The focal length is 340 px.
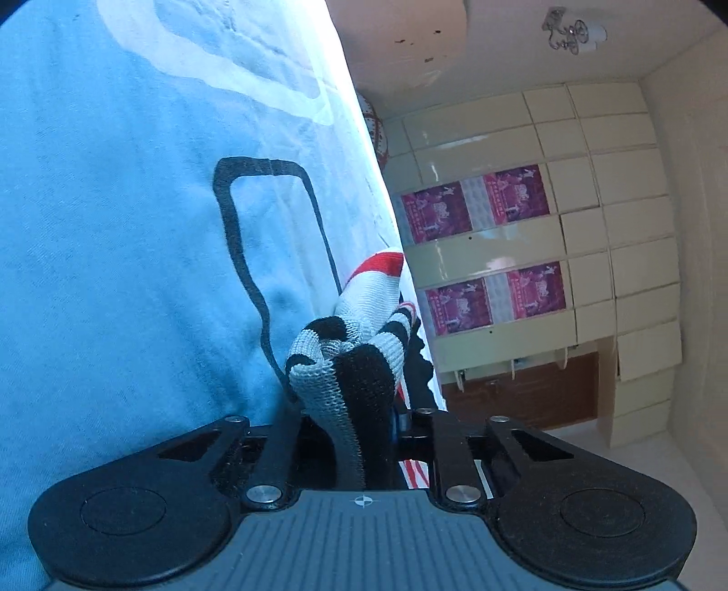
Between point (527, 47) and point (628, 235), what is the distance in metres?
1.67

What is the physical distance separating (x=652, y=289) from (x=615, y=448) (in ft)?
5.65

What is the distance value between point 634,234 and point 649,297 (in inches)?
22.47

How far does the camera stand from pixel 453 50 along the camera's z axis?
121.4cm

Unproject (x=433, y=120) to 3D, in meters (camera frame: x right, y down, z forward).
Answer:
(0.517, -1.464, 2.203)

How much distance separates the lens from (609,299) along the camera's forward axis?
7.486 feet

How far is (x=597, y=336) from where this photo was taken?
240.8 centimetres

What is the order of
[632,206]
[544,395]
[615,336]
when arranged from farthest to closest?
[544,395]
[615,336]
[632,206]

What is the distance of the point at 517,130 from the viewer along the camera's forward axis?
2.08 meters

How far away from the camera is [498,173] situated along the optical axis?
2.24 meters

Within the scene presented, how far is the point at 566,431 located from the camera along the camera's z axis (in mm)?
3244

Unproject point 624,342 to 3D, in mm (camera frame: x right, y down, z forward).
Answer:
(2275, 219, 2340)

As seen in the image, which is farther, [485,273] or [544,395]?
[544,395]

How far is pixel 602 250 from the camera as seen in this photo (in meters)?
2.18

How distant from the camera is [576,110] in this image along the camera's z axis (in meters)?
1.88

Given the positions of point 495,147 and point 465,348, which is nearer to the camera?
point 495,147

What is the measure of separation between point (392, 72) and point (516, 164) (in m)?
1.26

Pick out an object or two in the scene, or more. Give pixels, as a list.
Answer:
- sweater (364,300)
- blue sheet (113,272)
